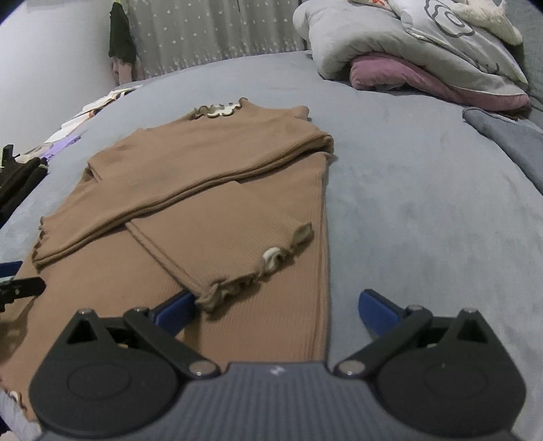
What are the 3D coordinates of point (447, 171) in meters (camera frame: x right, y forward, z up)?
(0.186, 0.224, 0.069)

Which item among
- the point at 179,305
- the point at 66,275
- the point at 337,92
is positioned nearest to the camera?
the point at 179,305

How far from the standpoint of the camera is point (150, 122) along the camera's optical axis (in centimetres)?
47.9

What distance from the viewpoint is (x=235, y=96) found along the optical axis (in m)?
0.509

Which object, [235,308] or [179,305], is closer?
[179,305]

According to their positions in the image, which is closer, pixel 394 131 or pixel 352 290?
pixel 352 290

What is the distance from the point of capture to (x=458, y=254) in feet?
0.509

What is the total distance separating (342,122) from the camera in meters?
0.332

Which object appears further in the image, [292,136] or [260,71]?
[260,71]

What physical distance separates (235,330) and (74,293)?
153mm

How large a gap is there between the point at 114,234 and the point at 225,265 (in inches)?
5.32

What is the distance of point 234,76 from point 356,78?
17.57 inches

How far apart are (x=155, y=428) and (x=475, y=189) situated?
0.294 m

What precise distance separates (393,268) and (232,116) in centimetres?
34.3

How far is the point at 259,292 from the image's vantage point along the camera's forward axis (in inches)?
5.87

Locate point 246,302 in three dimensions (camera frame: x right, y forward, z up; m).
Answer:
(-0.018, 0.145, -0.040)

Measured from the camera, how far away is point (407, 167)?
235 millimetres

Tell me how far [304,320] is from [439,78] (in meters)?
0.591

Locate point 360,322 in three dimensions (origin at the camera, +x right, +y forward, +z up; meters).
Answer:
(0.049, 0.137, -0.052)

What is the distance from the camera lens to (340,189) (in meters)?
0.221

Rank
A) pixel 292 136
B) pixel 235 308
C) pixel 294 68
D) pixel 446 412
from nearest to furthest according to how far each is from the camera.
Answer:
1. pixel 446 412
2. pixel 235 308
3. pixel 292 136
4. pixel 294 68

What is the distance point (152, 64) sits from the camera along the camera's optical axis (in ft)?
6.463

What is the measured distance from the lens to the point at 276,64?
0.838 meters
